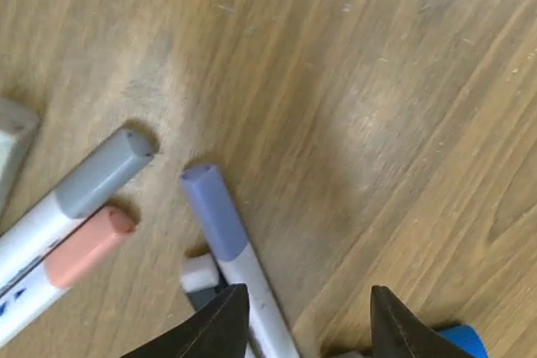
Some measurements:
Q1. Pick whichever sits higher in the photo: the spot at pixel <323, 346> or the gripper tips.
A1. the gripper tips

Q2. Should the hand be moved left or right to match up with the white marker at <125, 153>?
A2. left

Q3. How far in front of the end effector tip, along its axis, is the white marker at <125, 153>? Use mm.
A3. 24

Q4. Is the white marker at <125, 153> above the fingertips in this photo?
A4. yes

